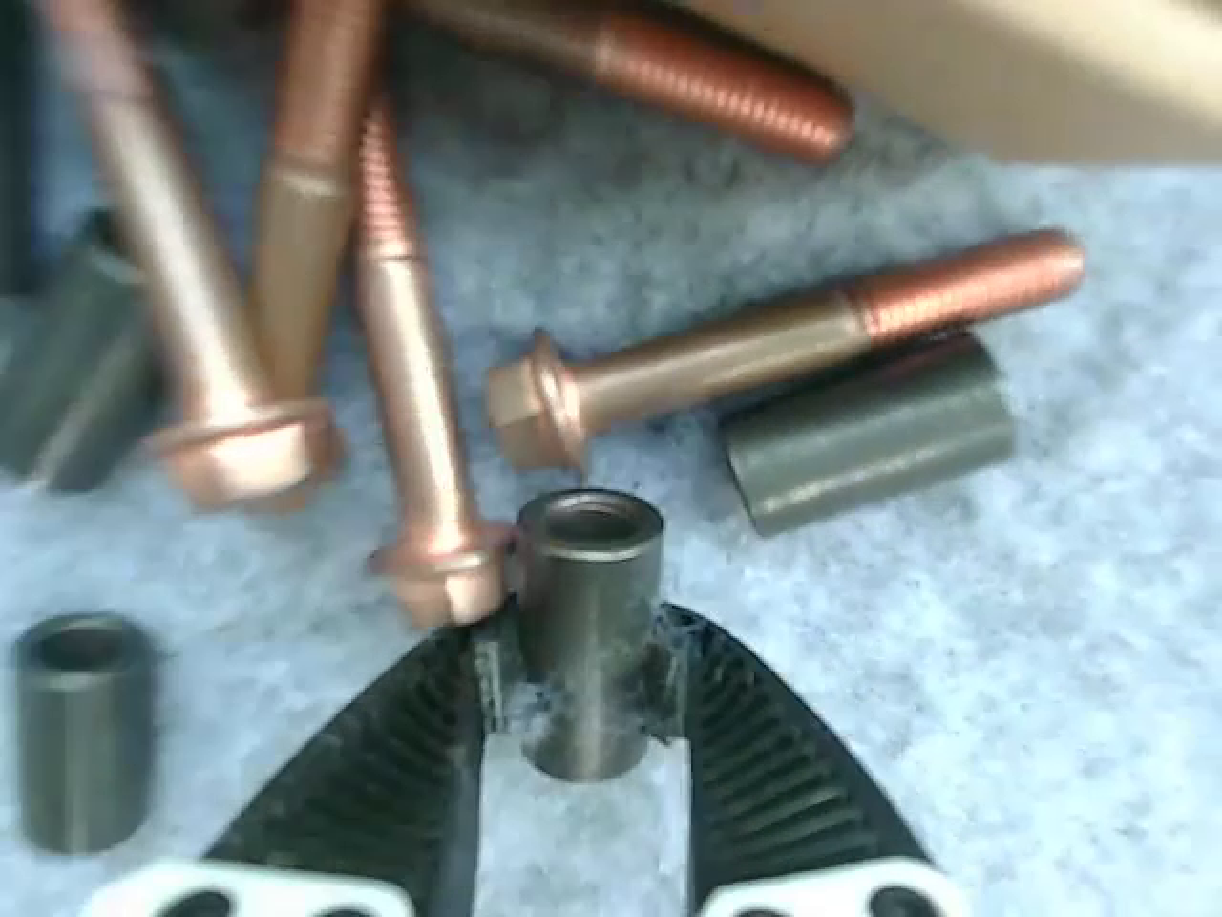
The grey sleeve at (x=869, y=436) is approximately 0.7 in in width.
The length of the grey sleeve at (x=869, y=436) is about 1.5 in.
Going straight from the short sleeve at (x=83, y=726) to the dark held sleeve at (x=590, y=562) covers 3.3 in.
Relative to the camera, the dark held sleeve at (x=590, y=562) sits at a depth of 4.0 in.
